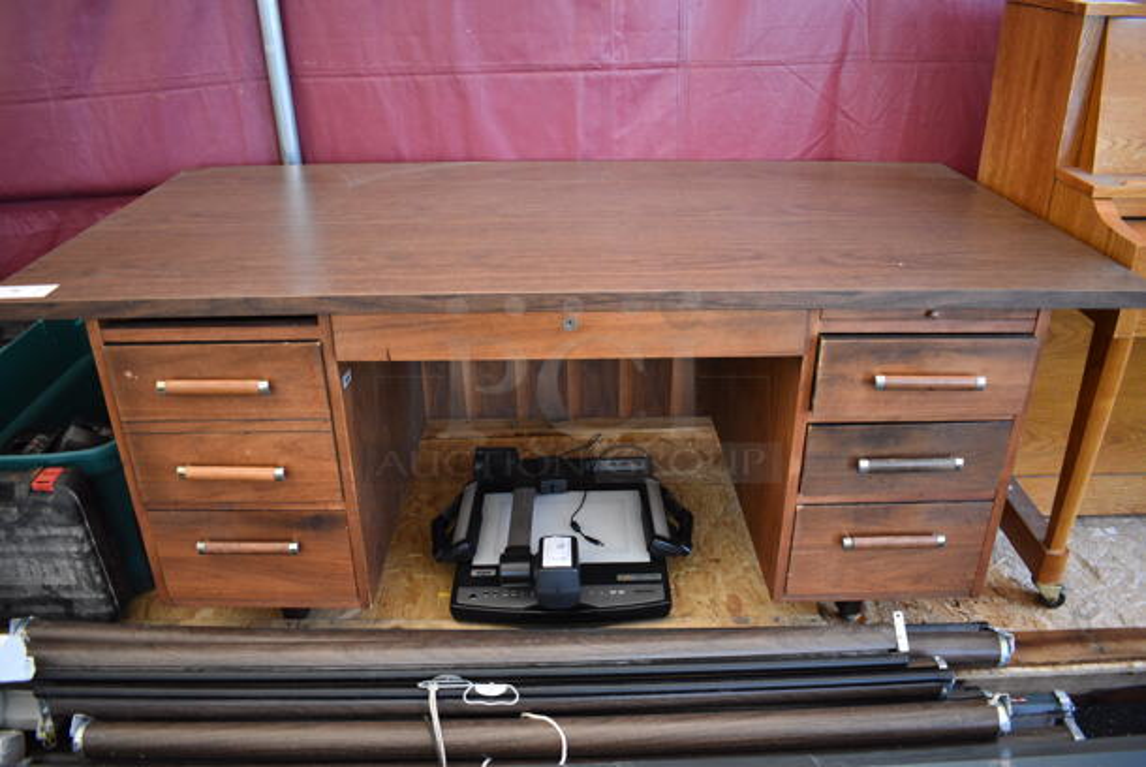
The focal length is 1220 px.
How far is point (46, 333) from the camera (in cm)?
263.6
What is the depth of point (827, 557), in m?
2.24
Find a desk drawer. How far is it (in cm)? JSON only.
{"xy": [568, 333], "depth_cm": 202.8}
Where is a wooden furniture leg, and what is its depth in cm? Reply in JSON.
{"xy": [1075, 459], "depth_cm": 223.5}
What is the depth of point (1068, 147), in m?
2.26
